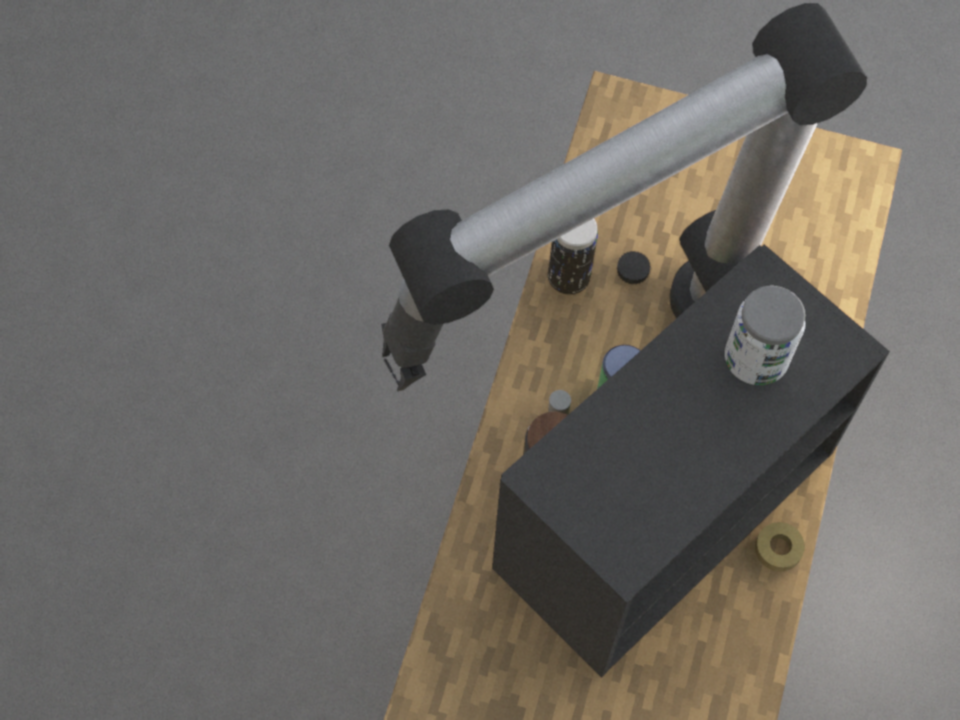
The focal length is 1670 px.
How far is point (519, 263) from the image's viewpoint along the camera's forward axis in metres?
3.34

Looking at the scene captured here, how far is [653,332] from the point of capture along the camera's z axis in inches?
99.34

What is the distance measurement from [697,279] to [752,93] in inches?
19.78

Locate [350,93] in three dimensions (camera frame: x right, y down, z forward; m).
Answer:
(-0.272, -0.559, 3.503)

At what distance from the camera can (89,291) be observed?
3.29 meters

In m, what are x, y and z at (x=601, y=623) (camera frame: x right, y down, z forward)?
(0.154, 0.335, 2.120)

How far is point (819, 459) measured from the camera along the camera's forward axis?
7.965 ft

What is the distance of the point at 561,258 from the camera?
96.54 inches

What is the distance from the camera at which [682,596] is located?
2332 mm

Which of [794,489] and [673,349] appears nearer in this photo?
[673,349]

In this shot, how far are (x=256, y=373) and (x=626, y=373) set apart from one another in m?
1.26

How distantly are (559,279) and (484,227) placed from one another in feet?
1.51

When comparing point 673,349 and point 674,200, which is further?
point 674,200

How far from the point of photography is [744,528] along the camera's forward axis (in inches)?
93.65

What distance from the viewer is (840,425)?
92.36 inches

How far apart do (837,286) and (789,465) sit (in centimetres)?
43.2

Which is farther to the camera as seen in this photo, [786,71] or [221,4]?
[221,4]
